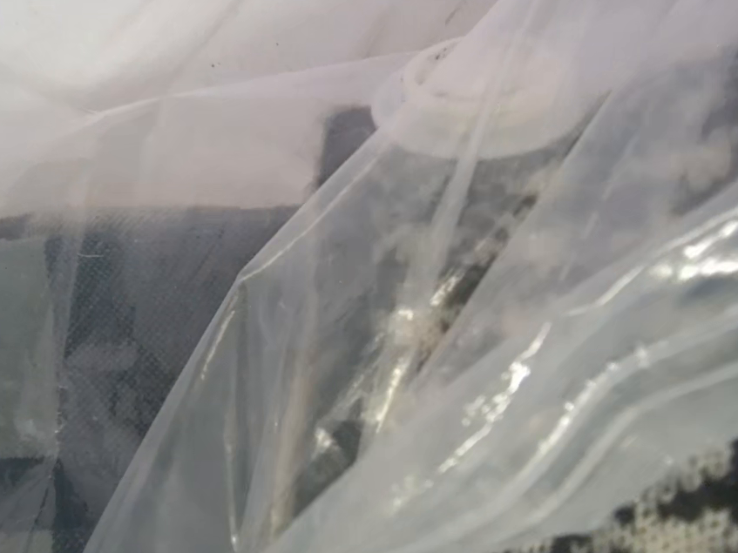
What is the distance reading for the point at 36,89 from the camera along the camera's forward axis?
342 millimetres

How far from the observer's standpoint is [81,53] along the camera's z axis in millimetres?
354

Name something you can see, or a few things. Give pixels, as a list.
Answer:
- vacuum bag (500,361)

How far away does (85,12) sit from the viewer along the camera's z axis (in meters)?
0.365

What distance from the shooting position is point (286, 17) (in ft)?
1.252

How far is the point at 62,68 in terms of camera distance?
1.145ft

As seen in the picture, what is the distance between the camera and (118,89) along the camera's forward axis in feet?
1.144

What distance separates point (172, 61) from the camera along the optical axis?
14.19 inches
